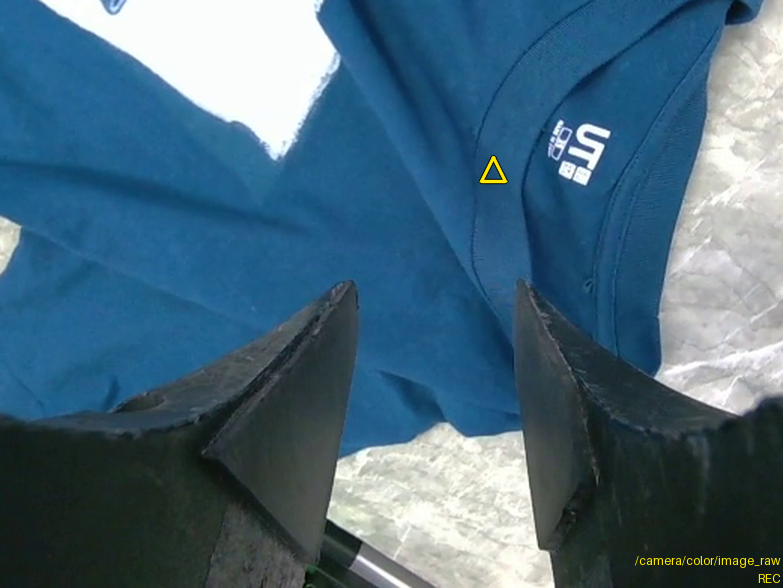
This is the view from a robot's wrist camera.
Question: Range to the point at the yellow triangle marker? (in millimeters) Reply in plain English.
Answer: Depth: 229 mm.

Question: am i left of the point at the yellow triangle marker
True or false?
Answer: True

